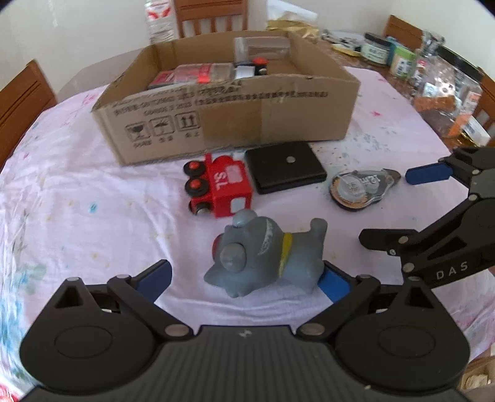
I'm curious how wide the red toy train is. Roughly is fine. Write numbers in words.

five centimetres

What depth would a depth sensor at the camera report for the red toy train? Roughly is fine. Write numbers in words.

seventeen centimetres

